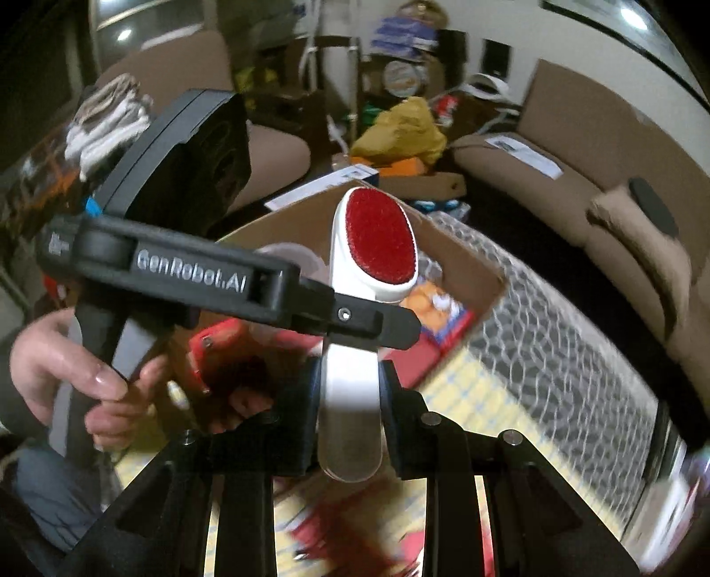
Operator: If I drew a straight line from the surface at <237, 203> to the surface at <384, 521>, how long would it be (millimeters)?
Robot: Just about 802 millimeters.
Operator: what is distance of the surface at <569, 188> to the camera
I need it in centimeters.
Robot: 70.1 centimeters, roughly.
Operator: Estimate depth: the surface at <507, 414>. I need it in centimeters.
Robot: Its depth is about 29.0 centimeters.
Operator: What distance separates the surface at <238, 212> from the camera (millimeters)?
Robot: That's 746 millimeters.
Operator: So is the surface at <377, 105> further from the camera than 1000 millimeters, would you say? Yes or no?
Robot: Yes
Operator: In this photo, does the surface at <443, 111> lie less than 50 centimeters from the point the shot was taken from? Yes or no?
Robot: No
